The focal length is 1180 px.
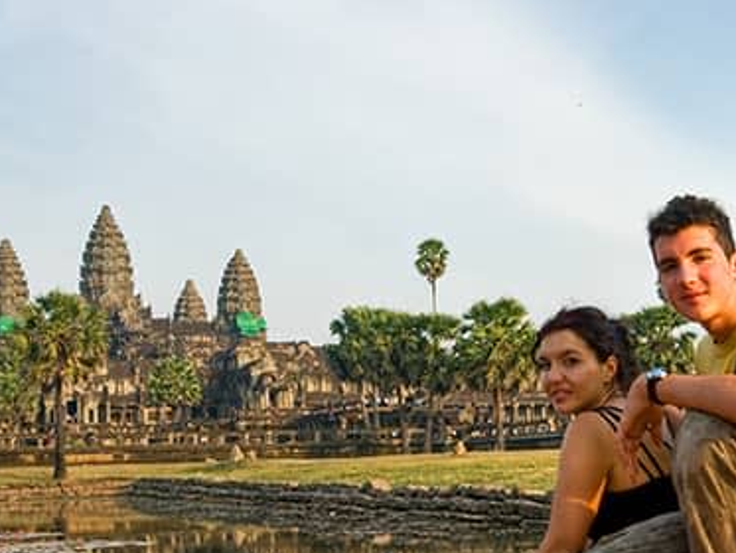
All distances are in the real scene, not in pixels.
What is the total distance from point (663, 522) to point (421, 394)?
67.8m

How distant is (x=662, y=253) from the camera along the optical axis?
175 inches

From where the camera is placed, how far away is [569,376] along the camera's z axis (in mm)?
4862

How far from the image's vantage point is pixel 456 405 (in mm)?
78061

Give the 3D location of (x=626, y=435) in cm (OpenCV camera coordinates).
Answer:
(98, 60, 438)

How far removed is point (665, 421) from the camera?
188 inches

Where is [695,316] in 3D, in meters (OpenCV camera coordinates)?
(1.23, 0.15, 4.37)

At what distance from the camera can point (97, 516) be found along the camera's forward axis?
1126 inches

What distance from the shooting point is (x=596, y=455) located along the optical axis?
4.72 m

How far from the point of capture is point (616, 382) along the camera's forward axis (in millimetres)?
4938

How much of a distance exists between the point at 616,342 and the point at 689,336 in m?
55.7

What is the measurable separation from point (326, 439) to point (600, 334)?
50.8 metres

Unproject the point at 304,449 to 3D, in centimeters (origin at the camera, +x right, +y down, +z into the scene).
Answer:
(-273, 761, 5149)

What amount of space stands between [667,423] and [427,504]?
1774cm

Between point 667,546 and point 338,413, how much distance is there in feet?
236

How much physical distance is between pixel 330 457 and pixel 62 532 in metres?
25.4

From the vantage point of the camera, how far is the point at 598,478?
4757mm

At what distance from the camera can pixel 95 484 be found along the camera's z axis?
39159mm
